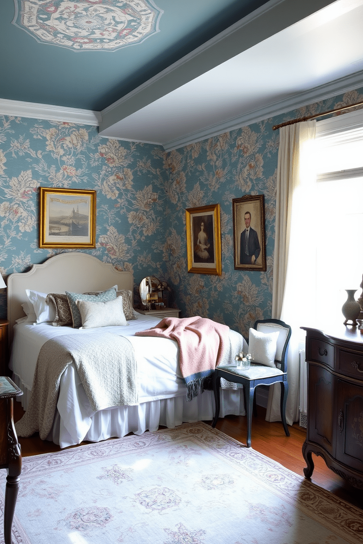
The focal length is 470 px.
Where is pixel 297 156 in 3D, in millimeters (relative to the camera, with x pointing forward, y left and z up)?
(3989, -977, 978)

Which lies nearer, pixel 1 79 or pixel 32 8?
pixel 32 8

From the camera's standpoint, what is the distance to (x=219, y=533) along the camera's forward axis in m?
2.49

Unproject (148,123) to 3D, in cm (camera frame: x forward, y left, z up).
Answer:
(505, 35, 159)

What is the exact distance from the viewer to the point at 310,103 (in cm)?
400

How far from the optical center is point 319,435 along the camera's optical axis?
3080 mm

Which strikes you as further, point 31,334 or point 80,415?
point 31,334

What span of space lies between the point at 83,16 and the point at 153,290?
3.29 metres

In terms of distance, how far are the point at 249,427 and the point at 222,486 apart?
0.67 metres

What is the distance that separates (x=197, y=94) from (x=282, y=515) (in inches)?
127

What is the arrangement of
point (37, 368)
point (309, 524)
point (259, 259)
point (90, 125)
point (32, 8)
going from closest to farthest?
1. point (309, 524)
2. point (32, 8)
3. point (37, 368)
4. point (259, 259)
5. point (90, 125)

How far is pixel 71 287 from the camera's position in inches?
215

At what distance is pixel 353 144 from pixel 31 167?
11.1ft

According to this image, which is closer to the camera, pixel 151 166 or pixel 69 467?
pixel 69 467

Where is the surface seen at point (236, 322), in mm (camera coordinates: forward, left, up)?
(4979, -581, -534)

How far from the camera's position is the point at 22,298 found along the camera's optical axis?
16.9ft

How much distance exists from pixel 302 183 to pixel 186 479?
2484mm

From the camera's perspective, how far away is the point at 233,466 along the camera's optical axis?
327 centimetres

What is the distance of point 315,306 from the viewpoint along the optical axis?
13.5 ft

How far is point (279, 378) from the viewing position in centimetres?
382

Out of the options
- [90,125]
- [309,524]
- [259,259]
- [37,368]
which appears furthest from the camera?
[90,125]

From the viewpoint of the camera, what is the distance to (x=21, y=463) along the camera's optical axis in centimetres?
225

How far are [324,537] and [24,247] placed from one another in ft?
13.4
